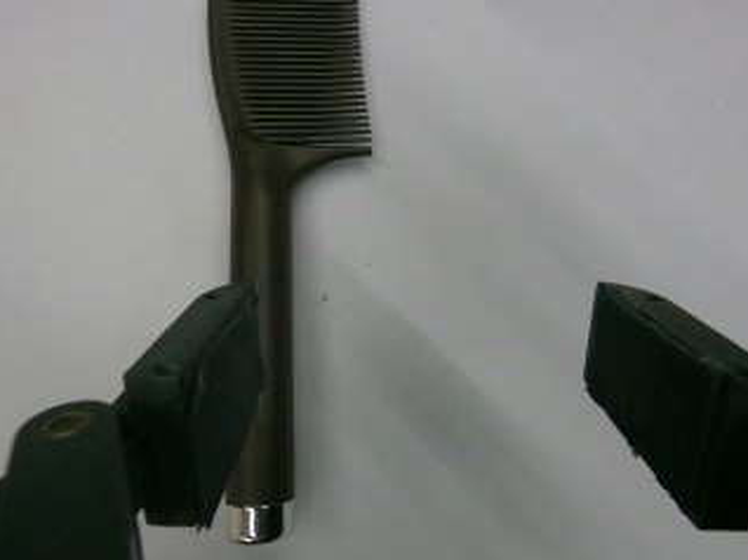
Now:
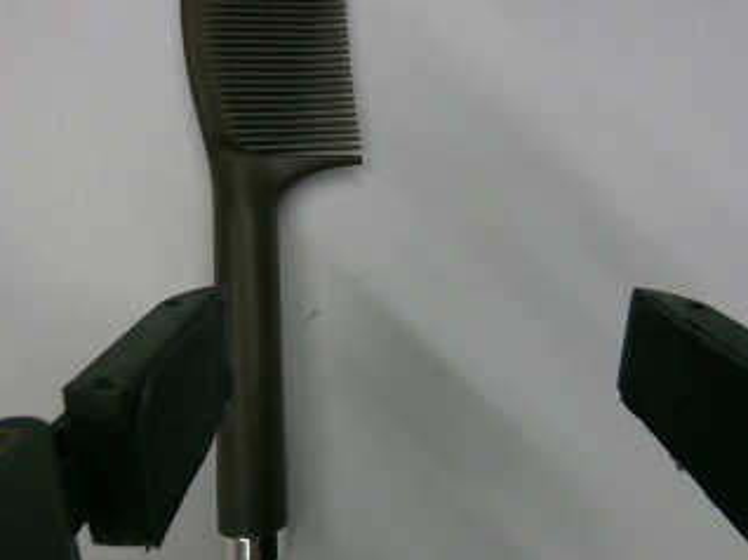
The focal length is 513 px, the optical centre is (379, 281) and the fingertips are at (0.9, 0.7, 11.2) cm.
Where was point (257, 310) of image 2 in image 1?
[269, 289]
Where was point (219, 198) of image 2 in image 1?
[237, 185]
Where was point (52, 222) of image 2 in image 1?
[81, 210]
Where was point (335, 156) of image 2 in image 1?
[346, 147]
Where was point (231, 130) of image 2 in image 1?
[250, 123]
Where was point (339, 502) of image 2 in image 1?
[346, 482]
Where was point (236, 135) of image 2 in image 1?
[254, 127]
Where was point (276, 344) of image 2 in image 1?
[287, 323]
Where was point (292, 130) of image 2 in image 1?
[307, 122]
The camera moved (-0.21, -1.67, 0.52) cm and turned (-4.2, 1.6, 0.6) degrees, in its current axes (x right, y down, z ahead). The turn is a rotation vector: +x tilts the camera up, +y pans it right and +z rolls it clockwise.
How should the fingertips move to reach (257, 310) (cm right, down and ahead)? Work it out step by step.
Same point in image 1: (269, 289)
Lens distortion: small
Corrected for the turn = (269, 289) rotated by (4.2, -1.6, -0.6) degrees = (254, 253)
Parallax in y = 253 - 310 = -57 px
Pixels from centre = 253 - 281 = -28 px
Depth = (focal length * move down - pixels from centre * move ahead) / parallax = (513 * (-1.67) - (-28) * 0.52) / (-57) = (-856.71 - (-14.56)) / (-57) = -842.15 / (-57) = 14.8 cm
Right of the camera = (x - centre x) * depth / focal length = (257 - 379) * 14.8 / 513 = -3.5 cm
Down from the camera = (y - centre y) * depth / focal length = (310 - 281) * 14.8 / 513 = 0.8 cm
Offset = (right, down, depth) - fingertips = (-3.5, 0.8, 14.8) - (0.9, 0.7, 11.2) = (-4.4, 0.1, 3.6) cm
Between the fingers? no
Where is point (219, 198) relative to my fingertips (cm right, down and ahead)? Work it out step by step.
Same point in image 1: (237, 185)
Lens distortion: small
Corrected for the turn = (237, 185) rotated by (4.2, -1.6, -0.6) degrees = (218, 146)
Parallax in y = 146 - 198 = -52 px
Pixels from centre = 146 - 281 = -135 px
Depth = (focal length * move down - pixels from centre * move ahead) / parallax = (513 * (-1.67) - (-135) * 0.52) / (-52) = (-856.71 - (-70.2)) / (-52) = -786.51 / (-52) = 15.1 cm
Right of the camera = (x - centre x) * depth / focal length = (219 - 379) * 15.1 / 513 = -4.7 cm
Down from the camera = (y - centre y) * depth / focal length = (198 - 281) * 15.1 / 513 = -2.4 cm
Offset = (right, down, depth) - fingertips = (-4.7, -2.4, 15.1) - (0.9, 0.7, 11.2) = (-5.6, -3.1, 3.9) cm
Between the fingers? no
